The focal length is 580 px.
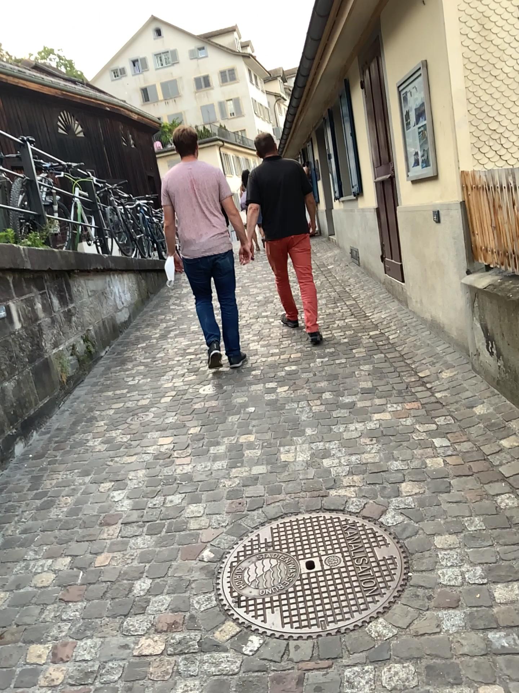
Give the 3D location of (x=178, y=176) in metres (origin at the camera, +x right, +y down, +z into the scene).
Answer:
(-0.61, -1.26, 4.32)

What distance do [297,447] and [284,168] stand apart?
273 cm

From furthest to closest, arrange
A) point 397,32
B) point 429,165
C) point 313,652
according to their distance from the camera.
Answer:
point 397,32 > point 429,165 > point 313,652

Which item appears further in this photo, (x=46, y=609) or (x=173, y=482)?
(x=173, y=482)

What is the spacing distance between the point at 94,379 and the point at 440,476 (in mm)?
3209

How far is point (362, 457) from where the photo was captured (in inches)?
116

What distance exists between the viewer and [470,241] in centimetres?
343

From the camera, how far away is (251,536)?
2465mm

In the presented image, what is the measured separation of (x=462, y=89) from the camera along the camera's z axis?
10.9 ft

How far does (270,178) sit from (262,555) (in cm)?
340

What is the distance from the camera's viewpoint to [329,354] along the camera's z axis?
459cm

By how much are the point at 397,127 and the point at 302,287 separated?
1.49 m

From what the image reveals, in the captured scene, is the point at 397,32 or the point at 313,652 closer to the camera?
the point at 313,652

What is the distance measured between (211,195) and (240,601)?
10.2 ft

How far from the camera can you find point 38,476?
332cm

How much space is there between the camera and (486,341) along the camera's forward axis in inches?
135

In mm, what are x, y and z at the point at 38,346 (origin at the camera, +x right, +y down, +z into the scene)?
(-1663, 15, 4312)

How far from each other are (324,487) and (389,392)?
44.8 inches

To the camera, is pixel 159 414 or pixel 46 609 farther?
pixel 159 414

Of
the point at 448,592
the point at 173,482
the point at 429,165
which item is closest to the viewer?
the point at 448,592

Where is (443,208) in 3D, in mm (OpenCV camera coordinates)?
(1205, -895, 3805)

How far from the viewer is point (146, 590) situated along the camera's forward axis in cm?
223

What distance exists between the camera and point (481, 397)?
3.35m
